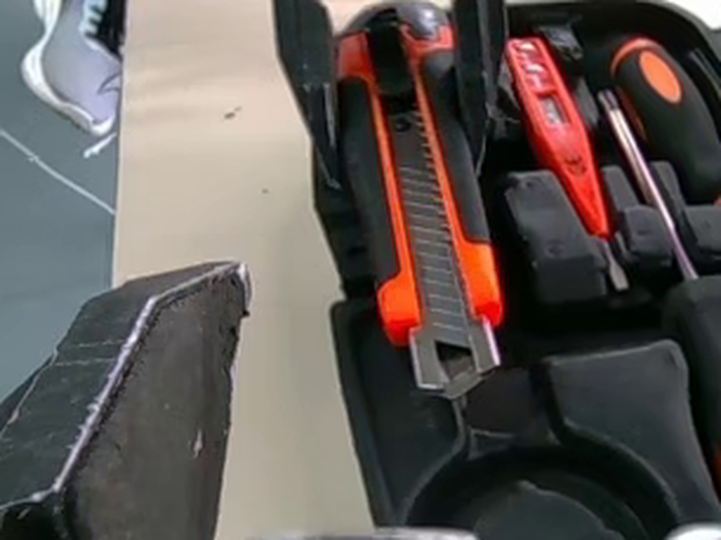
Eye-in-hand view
Question: would the orange-and-black utility knife near <404, 147> be more than 1.5 cm across
Answer: yes

Question: What distance is the orange-and-black utility knife near <404, 147> from the camera at, in centimeters?
Answer: The orange-and-black utility knife near <404, 147> lies at roughly 24.7 cm from the camera.

